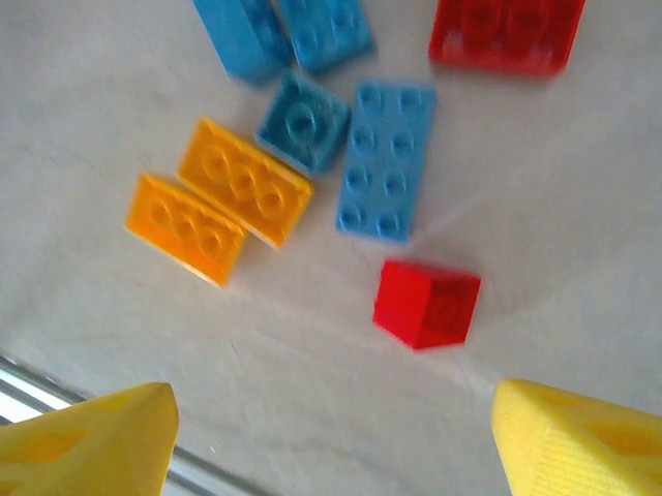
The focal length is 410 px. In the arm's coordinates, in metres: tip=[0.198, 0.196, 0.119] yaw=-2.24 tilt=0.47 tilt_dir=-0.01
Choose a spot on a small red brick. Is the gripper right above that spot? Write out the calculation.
Small red brick: at (425, 303)
Where the gripper would land: (390, 312)
Gap right in the picture ≈ 0.014 m
Gap up in the picture ≈ 0.008 m
Picture right, in the arm's axes = (cos(yaw), sin(yaw)) = (cos(-2.24), sin(-2.24)) = (-0.620, -0.784)
Picture up, in the arm's axes = (-sin(yaw), cos(yaw)) = (0.784, -0.620)
Move = gap right * picture right + gap up * picture up = 0.014 * (-0.620, -0.784) + 0.008 * (0.784, -0.620) = (-0.002, -0.016) m
Goal = tip + move = (0.198, 0.196) + (-0.002, -0.016) = (0.196, 0.180) m
Distance to move = sqrt((-0.002)^2 + (-0.016)^2) = 0.016 m
Lined up (within 0.02 m)? 0.016 < 0.02, so yes
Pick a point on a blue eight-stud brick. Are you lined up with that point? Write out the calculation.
Blue eight-stud brick: at (385, 160)
Where the gripper would land: (390, 312)
Gap right in the picture ≈ -0.002 m
Gap up in the picture ≈ 0.064 m
Picture right, in the arm's axes = (cos(yaw), sin(yaw)) = (cos(-2.24), sin(-2.24)) = (-0.620, -0.784)
Picture up, in the arm's axes = (-sin(yaw), cos(yaw)) = (0.784, -0.620)
Move = gap right * picture right + gap up * picture up = -0.002 * (-0.620, -0.784) + 0.064 * (0.784, -0.620) = (0.051, -0.038) m
Goal = tip + move = (0.198, 0.196) + (0.051, -0.038) = (0.249, 0.158) m
Distance to move = sqrt(0.051^2 + (-0.038)^2) = 0.064 m
Lined up (within 0.02 m)? 0.064 >= 0.02, so no
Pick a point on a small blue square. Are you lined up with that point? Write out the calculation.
Small blue square: at (302, 121)
Where the gripper would land: (390, 312)
Gap right in the picture ≈ -0.039 m
Gap up in the picture ≈ 0.083 m
Picture right, in the arm's axes = (cos(yaw), sin(yaw)) = (cos(-2.24), sin(-2.24)) = (-0.620, -0.784)
Picture up, in the arm's axes = (-sin(yaw), cos(yaw)) = (0.784, -0.620)
Move = gap right * picture right + gap up * picture up = -0.039 * (-0.620, -0.784) + 0.083 * (0.784, -0.620) = (0.089, -0.021) m
Goal = tip + move = (0.198, 0.196) + (0.089, -0.021) = (0.287, 0.175) m
Distance to move = sqrt(0.089^2 + (-0.021)^2) = 0.091 m
Lined up (within 0.02 m)? 0.091 >= 0.02, so no
